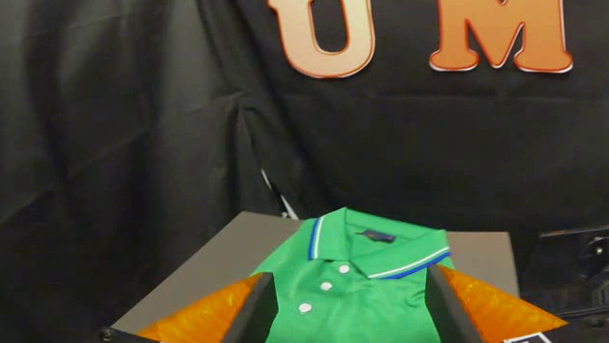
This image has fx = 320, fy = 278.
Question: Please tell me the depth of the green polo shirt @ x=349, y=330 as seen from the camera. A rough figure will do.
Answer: approx. 0.24 m

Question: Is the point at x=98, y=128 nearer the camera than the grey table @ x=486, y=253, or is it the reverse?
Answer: the grey table @ x=486, y=253

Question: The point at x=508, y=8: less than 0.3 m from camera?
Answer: nope

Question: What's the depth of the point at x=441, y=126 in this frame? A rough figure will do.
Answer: approx. 0.79 m

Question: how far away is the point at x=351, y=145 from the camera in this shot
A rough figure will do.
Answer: approx. 0.96 m

